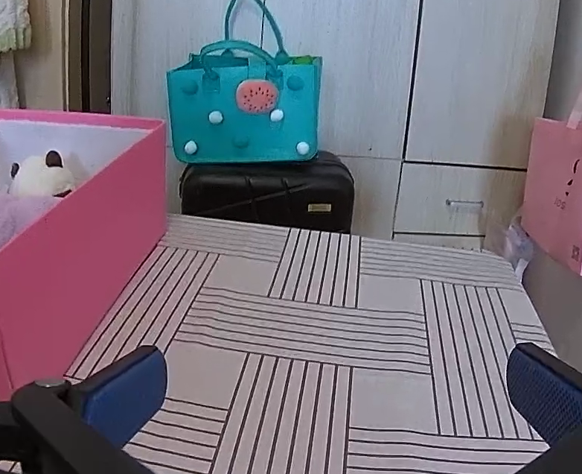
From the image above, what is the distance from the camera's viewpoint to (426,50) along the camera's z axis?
1.21 m

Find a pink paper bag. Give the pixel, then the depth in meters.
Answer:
(574, 194), 0.938 meters

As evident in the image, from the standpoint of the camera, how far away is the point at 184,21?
1.18 metres

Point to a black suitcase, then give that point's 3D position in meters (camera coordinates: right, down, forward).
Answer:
[269,194], at (-0.043, -0.083, 1.107)

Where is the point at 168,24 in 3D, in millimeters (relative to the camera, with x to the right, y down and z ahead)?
(-285, -478, 1181)

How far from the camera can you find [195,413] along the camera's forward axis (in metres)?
0.32

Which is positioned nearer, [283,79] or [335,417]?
[335,417]

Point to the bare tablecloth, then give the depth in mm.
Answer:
[329, 321], 421 mm

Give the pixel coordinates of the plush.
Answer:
(9, 209)

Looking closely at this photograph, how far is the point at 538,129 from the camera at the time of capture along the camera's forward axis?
3.584ft

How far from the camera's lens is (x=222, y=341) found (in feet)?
1.27

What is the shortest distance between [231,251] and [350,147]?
2.796 ft

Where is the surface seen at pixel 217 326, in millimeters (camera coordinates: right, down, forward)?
(-54, 66, 404)

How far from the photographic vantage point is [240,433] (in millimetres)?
308

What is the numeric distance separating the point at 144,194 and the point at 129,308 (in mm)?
101

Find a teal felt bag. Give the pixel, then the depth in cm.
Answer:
(243, 112), 108.6 cm

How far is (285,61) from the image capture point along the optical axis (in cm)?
119.5

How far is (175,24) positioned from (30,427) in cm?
123.8

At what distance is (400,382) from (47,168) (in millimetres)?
357

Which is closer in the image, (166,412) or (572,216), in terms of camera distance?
(166,412)

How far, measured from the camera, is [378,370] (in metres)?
0.37

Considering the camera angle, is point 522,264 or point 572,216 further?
point 522,264
